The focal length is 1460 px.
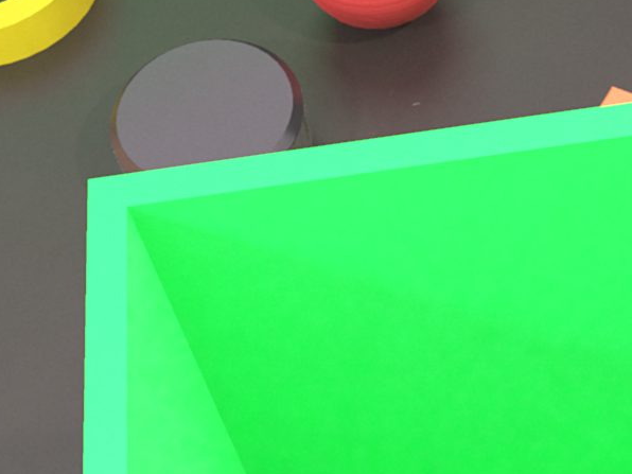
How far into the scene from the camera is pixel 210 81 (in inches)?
24.97

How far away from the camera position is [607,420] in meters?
0.498

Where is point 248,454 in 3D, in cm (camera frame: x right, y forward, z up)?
(-2.3, 50.0, -7.4)

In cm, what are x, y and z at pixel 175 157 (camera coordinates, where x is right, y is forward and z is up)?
(-5.9, 61.4, 3.3)

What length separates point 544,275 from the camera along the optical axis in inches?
16.34

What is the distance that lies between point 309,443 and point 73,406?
0.140 m

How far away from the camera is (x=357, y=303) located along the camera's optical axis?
1.381 feet

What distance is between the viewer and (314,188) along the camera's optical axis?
0.371 m

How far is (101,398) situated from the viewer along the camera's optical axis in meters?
0.343

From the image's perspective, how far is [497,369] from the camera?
461 mm

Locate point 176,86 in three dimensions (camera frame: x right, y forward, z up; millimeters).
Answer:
(-61, 635, 65)

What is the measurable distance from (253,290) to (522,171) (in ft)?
0.282

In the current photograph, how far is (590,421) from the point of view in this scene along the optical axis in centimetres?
49.8

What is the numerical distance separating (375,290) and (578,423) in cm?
12.0

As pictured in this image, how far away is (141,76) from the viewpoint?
0.641 m

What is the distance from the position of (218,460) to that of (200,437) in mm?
29
